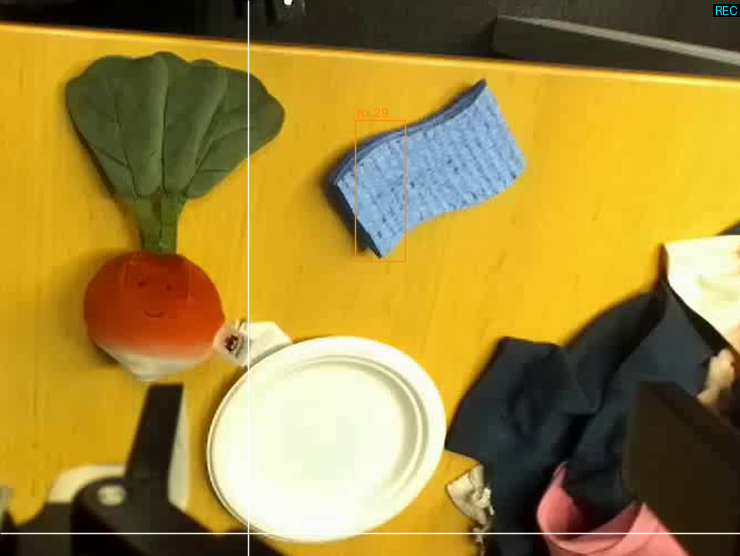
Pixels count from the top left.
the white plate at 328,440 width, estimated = 17.7 centimeters
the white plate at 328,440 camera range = 59.8 centimeters
